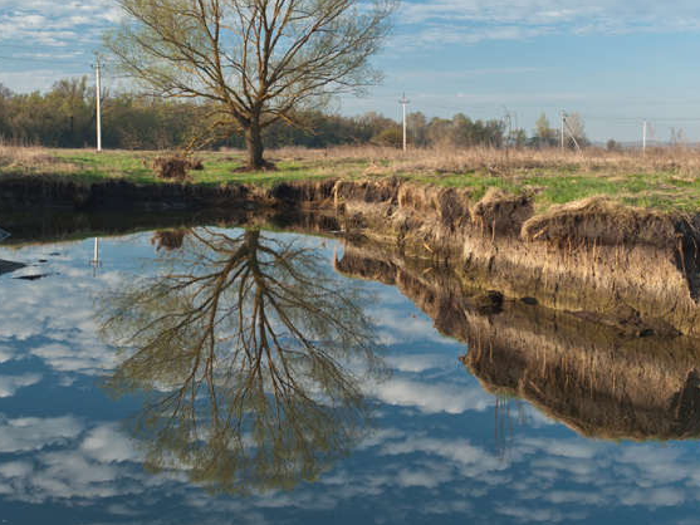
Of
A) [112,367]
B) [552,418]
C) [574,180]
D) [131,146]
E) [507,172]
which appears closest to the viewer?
[552,418]

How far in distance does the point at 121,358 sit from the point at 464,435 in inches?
169

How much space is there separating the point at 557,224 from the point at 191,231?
11622mm

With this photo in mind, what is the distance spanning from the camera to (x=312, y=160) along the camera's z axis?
1321 inches

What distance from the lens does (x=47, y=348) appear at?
965cm

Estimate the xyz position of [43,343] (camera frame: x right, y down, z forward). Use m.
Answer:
(-3.49, 0.94, 9.87)

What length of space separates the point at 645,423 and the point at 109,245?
45.5 feet

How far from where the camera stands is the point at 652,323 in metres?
9.36

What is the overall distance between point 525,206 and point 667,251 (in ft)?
10.4

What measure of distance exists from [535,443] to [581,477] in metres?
0.78

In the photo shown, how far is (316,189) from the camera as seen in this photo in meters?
24.7

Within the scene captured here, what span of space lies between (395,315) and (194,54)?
17782mm

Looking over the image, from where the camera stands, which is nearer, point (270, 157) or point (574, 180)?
point (574, 180)

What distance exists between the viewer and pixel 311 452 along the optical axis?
643 cm

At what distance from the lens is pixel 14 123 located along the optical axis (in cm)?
5544

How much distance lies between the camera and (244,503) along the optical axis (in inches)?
217

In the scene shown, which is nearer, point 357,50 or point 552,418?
point 552,418

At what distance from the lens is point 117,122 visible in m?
60.9

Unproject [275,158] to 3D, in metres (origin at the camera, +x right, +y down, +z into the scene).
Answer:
(-3.15, -4.64, 35.94)

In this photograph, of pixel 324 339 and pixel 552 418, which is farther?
pixel 324 339

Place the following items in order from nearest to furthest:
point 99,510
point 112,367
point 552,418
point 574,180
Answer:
point 99,510
point 552,418
point 112,367
point 574,180

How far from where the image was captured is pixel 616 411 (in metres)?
7.01

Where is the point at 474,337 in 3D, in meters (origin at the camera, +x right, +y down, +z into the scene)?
(1.61, 0.96, 9.94)
